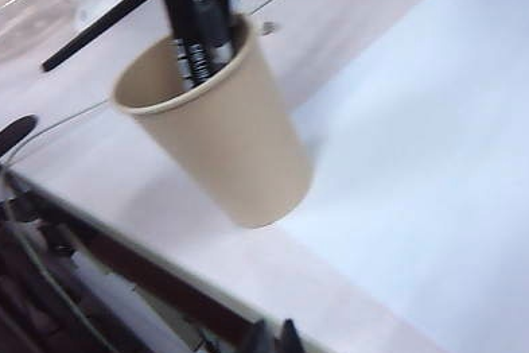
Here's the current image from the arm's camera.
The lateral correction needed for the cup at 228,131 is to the left.
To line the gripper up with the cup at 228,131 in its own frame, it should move 4 cm to the left and 8 cm down.
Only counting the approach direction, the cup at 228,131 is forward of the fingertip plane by 16 cm.
